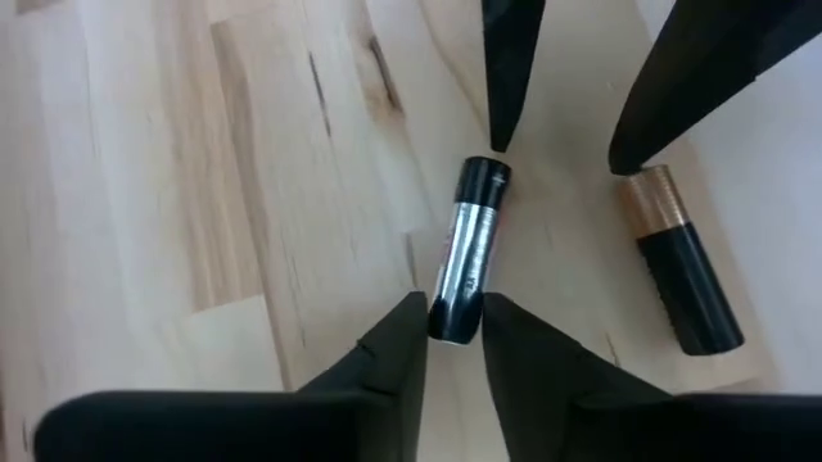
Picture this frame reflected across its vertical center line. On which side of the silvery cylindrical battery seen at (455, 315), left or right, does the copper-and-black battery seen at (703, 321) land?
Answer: Left
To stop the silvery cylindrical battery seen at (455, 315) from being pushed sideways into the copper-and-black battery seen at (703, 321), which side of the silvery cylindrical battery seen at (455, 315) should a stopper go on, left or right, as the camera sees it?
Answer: Right
